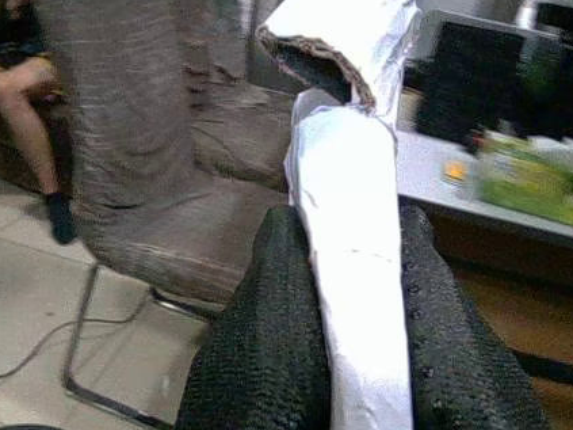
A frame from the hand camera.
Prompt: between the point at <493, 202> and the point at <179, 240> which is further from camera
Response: The point at <179, 240>.

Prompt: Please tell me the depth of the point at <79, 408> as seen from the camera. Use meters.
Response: Approximately 1.199 meters.

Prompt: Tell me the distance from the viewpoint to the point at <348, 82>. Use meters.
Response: Approximately 0.081 meters.

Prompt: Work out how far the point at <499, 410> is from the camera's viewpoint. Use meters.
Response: Approximately 0.058 meters.

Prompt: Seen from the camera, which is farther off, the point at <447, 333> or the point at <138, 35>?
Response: The point at <138, 35>.

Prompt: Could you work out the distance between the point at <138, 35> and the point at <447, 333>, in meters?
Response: Approximately 1.133 meters.

